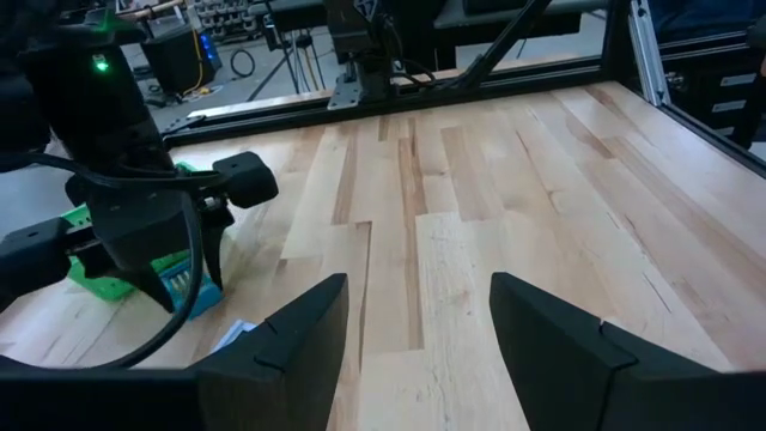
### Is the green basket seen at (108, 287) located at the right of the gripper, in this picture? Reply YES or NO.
NO.

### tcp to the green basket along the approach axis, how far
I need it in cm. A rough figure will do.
20 cm in the pointing direction.

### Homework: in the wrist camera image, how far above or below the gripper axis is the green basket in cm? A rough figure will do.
Just 12 cm down.

